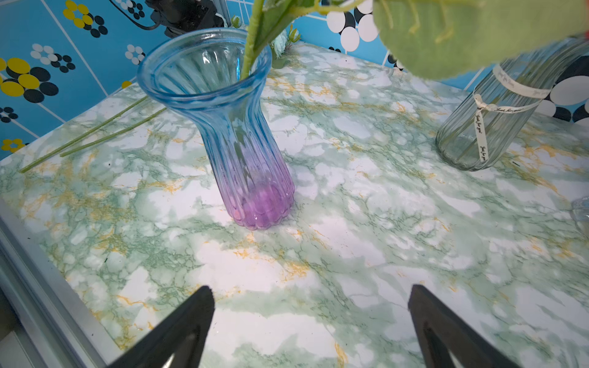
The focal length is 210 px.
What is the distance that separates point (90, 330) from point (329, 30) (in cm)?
71.5

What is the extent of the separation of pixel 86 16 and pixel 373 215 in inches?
29.42

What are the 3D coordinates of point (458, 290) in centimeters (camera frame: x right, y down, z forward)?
(20.0, 13.7, 27.1)

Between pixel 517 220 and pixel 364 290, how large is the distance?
273 millimetres

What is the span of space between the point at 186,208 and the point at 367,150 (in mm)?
339

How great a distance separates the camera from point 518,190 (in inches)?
13.92

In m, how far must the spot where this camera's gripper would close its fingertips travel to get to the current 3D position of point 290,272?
0.201

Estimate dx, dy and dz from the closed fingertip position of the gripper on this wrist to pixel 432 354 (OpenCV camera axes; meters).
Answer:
(0.048, 0.013, -0.015)

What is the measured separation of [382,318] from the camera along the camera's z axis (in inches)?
10.05

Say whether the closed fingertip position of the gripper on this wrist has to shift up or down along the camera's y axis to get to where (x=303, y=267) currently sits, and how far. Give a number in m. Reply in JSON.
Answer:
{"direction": "down", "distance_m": 0.063}

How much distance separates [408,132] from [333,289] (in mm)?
328

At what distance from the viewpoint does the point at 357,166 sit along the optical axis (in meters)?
0.381

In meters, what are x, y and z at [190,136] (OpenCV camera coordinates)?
(-0.239, -0.084, 0.423)

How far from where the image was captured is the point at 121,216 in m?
0.328

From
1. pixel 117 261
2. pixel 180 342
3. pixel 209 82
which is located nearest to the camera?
pixel 180 342

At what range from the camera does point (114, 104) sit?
48.1 cm

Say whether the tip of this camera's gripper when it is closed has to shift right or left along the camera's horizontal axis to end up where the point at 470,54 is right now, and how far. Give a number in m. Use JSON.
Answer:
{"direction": "right", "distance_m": 0.048}

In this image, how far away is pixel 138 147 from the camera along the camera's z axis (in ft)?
1.340

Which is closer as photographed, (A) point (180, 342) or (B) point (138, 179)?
(A) point (180, 342)

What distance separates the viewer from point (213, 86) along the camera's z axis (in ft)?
0.680

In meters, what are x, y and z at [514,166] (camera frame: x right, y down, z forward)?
(0.387, -0.022, 0.380)

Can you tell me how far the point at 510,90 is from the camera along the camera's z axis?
26.2cm

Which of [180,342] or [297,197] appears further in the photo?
[297,197]

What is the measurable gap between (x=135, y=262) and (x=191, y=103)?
0.273m

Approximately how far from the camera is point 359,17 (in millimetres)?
507

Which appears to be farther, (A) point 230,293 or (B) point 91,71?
(B) point 91,71

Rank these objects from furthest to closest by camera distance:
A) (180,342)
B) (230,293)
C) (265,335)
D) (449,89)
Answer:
(449,89) > (230,293) > (265,335) > (180,342)
